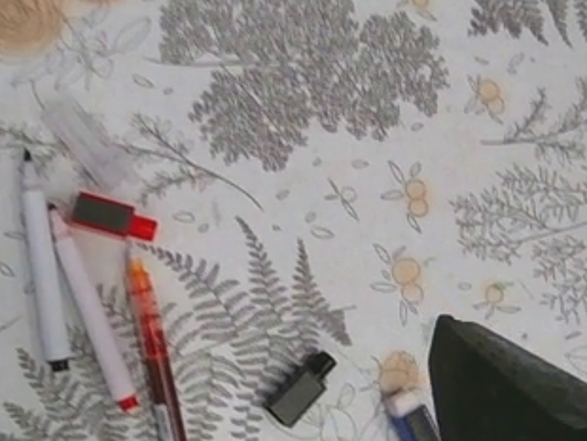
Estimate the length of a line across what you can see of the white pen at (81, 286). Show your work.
Real size ~ 8.6 cm
Edge pixels: (49, 205), (131, 409)
Apparent size = sqrt((131 - 49)**2 + (409 - 205)**2) = 220 px
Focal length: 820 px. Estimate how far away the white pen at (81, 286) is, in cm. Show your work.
Distance = focal length * real size / apparent size = 820 * 8.6 / 220 = 32.1 cm
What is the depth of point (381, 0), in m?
0.37
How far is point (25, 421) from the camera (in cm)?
31.4
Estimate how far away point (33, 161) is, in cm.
32.7
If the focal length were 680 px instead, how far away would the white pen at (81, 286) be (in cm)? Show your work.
Distance = focal length * real size / apparent size = 680 * 8.6 / 220 = 26.6 cm
